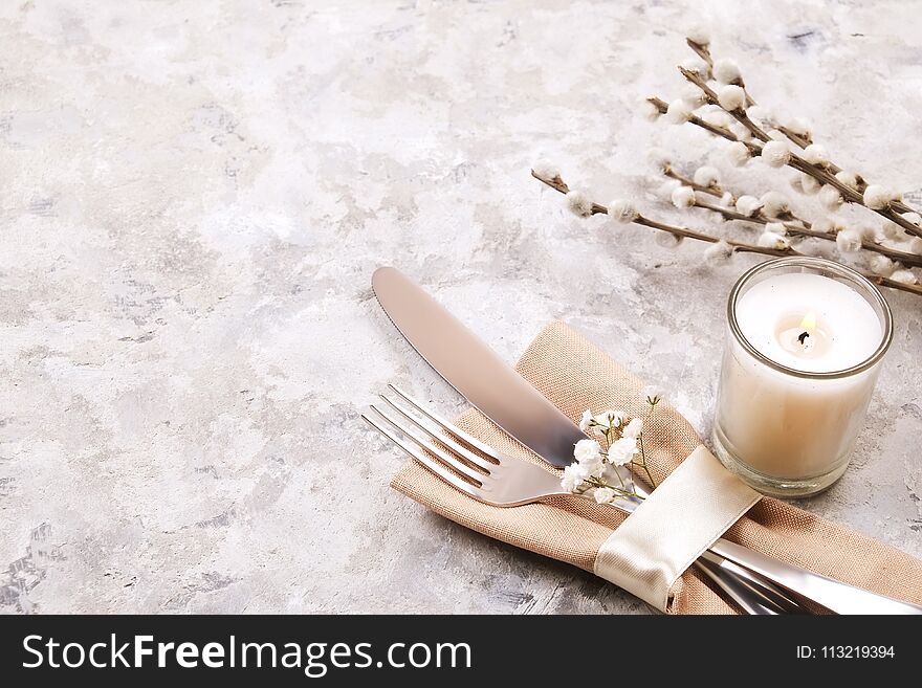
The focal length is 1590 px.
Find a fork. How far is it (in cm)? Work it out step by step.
Pixel: (538, 488)
Opposite edges: (361, 416), (805, 611)
Size in the image = sqrt((805 - 361)^2 + (611 - 416)^2) = 485 px
Actual size: about 17.1 cm
Depth = focal length * actual size / size in the image = 1590 * 17.1 / 485 = 56.1 cm
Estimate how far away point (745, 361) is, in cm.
53.4
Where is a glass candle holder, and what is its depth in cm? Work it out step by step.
Pixel: (797, 372)
Opposite edges: (770, 493), (822, 259)
Size in the image = sqrt((822 - 770)^2 + (493 - 259)^2) = 240 px
Actual size: about 8.2 cm
Depth = focal length * actual size / size in the image = 1590 * 8.2 / 240 = 54.3 cm
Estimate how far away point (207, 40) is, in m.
0.762
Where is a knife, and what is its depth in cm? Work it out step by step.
Pixel: (476, 370)
Opposite edges: (373, 275), (572, 458)
Size in the image = sqrt((572 - 373)^2 + (458 - 275)^2) = 270 px
Actual size: about 10.2 cm
Depth = focal length * actual size / size in the image = 1590 * 10.2 / 270 = 60.1 cm
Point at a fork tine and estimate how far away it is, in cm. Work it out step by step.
Pixel: (425, 461)
Opposite edges: (361, 416), (480, 497)
Size in the image = sqrt((480 - 361)^2 + (497 - 416)^2) = 144 px
Actual size: about 5.1 cm
Depth = focal length * actual size / size in the image = 1590 * 5.1 / 144 = 56.3 cm
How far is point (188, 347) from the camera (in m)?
0.623
